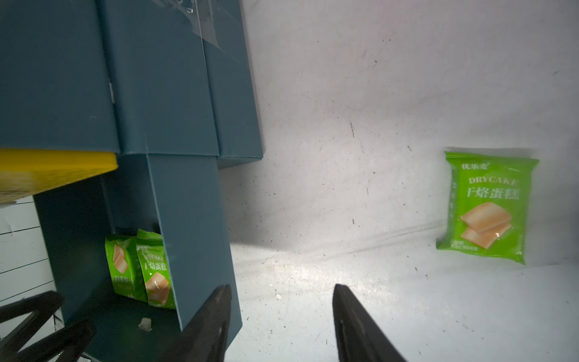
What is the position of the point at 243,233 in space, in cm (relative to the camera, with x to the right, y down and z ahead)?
(-5.2, 6.3, 26.1)

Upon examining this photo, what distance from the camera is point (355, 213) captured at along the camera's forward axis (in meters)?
0.20

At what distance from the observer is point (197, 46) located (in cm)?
16.0

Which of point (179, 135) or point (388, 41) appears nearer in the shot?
point (179, 135)

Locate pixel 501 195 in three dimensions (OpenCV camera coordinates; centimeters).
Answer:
(16.0, 1.0, 14.9)

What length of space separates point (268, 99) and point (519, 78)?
210 millimetres

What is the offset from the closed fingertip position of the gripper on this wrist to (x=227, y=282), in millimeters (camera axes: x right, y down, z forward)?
(-47, 28, 74)

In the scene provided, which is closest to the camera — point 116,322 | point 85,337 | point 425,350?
point 85,337

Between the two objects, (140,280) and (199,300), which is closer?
(199,300)

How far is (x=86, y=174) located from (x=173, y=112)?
6.2 cm

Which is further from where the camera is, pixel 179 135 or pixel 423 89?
pixel 423 89

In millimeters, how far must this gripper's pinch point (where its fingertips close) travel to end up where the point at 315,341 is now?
182

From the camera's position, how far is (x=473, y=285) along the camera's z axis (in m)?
0.17

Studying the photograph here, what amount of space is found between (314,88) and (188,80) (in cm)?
12.1

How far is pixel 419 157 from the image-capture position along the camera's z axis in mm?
178

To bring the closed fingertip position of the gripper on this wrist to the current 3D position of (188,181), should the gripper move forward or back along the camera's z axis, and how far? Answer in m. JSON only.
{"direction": "forward", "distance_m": 0.047}

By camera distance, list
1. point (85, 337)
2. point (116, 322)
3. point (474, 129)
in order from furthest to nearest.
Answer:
1. point (116, 322)
2. point (474, 129)
3. point (85, 337)

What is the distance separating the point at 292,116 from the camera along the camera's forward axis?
22.3 centimetres

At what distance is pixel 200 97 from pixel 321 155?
0.403 ft

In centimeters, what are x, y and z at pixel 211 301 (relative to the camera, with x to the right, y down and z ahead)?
(-2.9, 4.5, 8.1)

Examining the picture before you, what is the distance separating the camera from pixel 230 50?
0.20m

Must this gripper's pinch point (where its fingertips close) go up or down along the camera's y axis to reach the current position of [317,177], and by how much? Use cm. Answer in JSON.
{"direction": "up", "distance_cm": 5.4}

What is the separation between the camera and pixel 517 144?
0.15 m

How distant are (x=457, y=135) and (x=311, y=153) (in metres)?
0.12

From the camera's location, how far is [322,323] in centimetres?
22.5

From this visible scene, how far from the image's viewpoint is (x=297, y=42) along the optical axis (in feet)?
0.71

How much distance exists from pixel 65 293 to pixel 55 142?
0.22m
